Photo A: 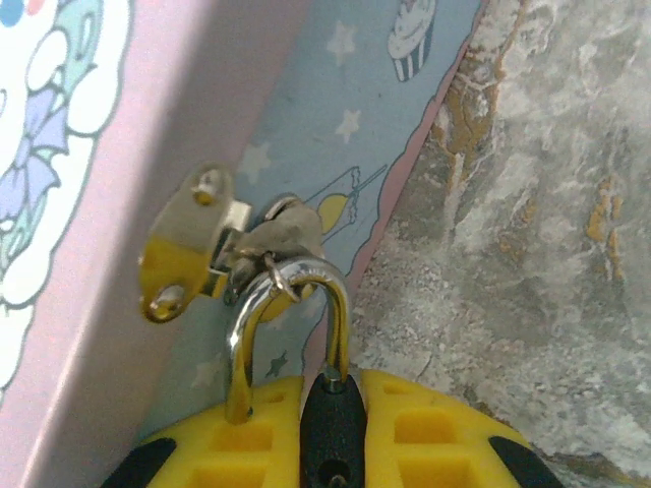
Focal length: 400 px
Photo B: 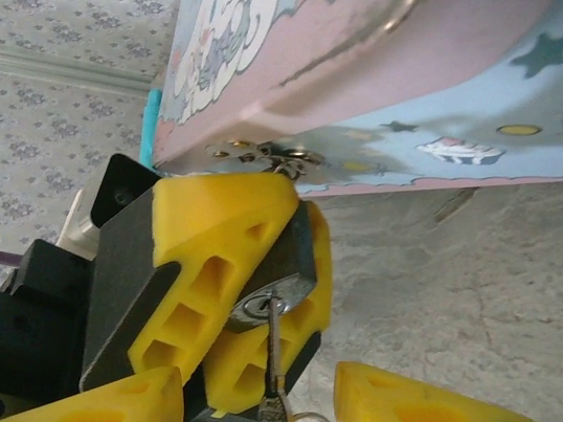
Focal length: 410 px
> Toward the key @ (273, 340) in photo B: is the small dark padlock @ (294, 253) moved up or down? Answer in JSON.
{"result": "down"}
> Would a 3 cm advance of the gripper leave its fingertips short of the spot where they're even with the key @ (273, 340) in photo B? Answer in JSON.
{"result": false}
